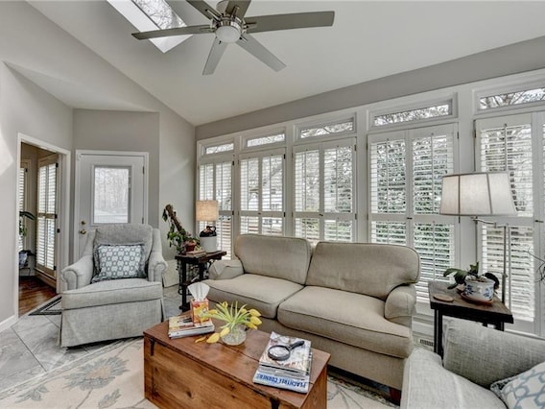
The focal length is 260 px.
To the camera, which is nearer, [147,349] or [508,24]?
[147,349]

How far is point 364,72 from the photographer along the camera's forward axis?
2.98m

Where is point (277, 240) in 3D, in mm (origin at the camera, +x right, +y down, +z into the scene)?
(58, 437, 3121)

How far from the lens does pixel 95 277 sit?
2663 mm

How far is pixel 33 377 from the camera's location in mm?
1876

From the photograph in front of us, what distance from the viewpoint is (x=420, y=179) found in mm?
2759

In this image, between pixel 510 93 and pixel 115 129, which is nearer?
pixel 510 93

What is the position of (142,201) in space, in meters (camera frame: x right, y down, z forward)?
(-2.13, -0.05, 4.11)

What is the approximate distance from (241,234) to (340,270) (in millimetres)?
1589

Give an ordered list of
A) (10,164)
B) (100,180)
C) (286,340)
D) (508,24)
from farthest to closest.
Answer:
1. (100,180)
2. (10,164)
3. (508,24)
4. (286,340)

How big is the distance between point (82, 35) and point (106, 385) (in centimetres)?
389

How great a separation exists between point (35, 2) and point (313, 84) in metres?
3.30

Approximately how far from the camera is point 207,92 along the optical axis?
12.3 ft

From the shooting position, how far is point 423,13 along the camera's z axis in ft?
7.48

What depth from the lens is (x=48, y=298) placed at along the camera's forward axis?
3.52 meters

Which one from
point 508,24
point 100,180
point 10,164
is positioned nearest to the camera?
point 508,24

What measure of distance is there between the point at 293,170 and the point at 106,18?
9.32 feet

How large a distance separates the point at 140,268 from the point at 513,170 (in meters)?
3.81

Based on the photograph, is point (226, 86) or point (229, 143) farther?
point (229, 143)

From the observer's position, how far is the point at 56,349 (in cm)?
225

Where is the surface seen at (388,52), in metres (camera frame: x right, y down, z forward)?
(1.18, -1.56, 2.68)

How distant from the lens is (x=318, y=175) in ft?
11.2

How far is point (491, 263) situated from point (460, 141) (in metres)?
1.19
